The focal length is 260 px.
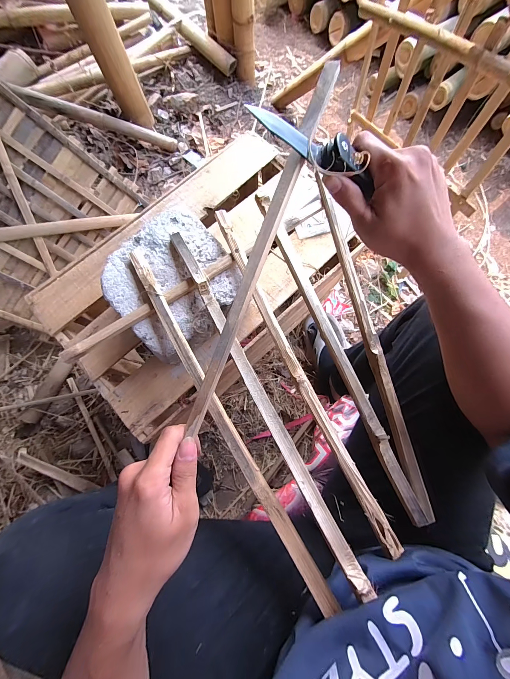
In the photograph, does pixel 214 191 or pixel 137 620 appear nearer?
pixel 137 620

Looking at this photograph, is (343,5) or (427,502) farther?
(343,5)

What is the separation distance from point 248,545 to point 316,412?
21.4 cm

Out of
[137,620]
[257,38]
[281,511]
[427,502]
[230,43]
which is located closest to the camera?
[137,620]

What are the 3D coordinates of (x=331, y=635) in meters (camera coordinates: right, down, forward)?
(0.076, 0.293, 0.262)

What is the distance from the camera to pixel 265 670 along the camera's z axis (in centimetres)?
30.4

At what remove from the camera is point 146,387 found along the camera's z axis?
0.467 meters

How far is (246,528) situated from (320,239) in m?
0.527

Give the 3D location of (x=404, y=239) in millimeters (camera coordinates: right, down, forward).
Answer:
(141, -94, 249)

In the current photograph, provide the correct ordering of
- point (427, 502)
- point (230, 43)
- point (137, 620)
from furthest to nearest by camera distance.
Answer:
point (230, 43) > point (427, 502) > point (137, 620)

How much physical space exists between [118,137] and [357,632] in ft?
4.668

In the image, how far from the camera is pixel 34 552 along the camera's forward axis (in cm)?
27.1

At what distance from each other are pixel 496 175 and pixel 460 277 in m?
1.179

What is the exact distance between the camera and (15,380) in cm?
81.1

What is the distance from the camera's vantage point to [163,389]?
0.466 metres

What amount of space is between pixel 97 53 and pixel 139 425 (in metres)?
1.120

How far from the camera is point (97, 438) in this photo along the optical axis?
751 millimetres

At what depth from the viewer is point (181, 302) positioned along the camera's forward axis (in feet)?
1.329

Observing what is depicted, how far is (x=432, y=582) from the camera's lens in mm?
246

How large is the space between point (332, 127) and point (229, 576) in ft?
4.658

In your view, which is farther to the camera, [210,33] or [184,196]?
[210,33]

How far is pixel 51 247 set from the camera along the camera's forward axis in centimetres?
72.9

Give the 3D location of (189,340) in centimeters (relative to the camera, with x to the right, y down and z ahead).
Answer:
(-10.0, 0.2, 40.6)
